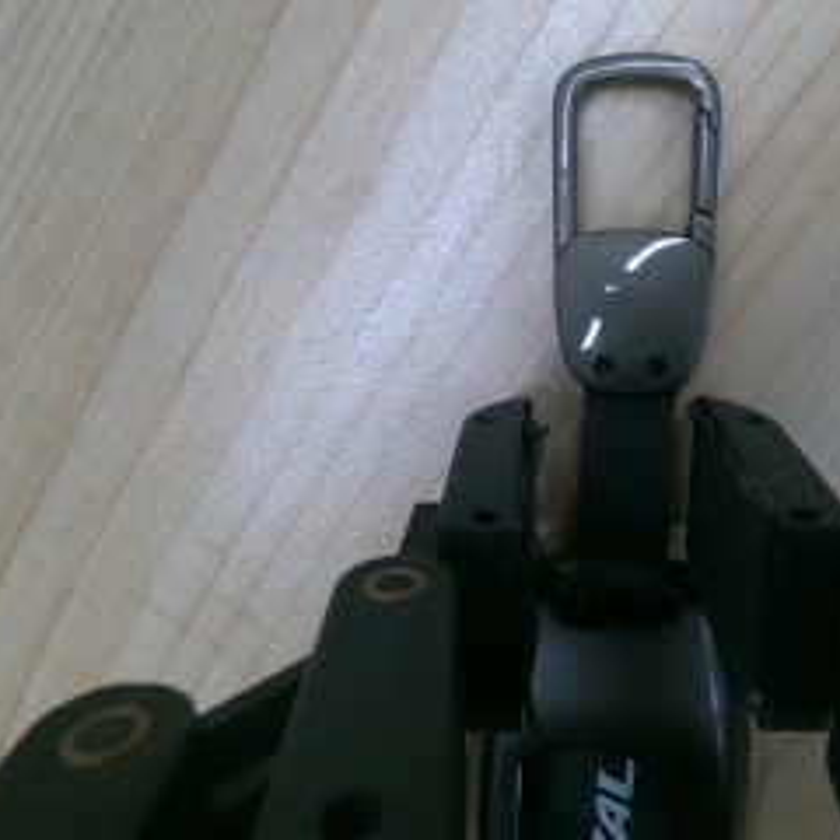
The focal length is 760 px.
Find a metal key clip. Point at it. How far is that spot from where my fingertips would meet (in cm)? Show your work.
Where the fingertips would meet: at (600, 470), depth ≈ 11.4 cm
Metal key clip: at (631, 271), depth ≈ 8.5 cm
Forward = object depth − fingertip depth = 8.5 − 11.4 = -2.9 cm
Right of the fingertips ≈ 0.1 cm
Down from the fingertips ≈ -2.4 cm
Straight-line distance = √(forward² + right² + down²) = √((-2.9)² + 0.1² + (-2.4)²) = 3.8 cm
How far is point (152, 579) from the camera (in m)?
0.123
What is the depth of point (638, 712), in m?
0.091
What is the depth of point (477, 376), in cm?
11.1
